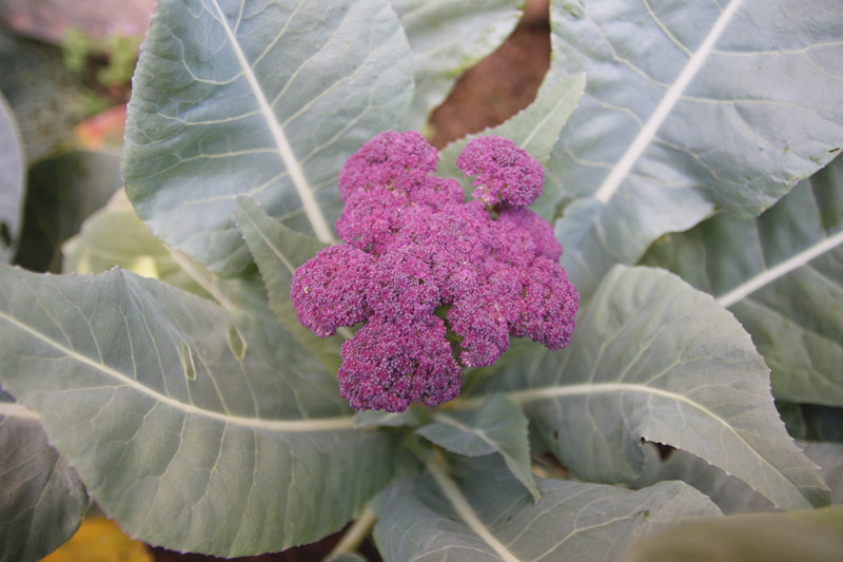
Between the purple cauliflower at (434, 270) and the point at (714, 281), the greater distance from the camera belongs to the point at (714, 281).
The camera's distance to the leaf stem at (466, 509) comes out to 31.5 cm.
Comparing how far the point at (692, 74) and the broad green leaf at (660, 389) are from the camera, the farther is the point at (692, 74).
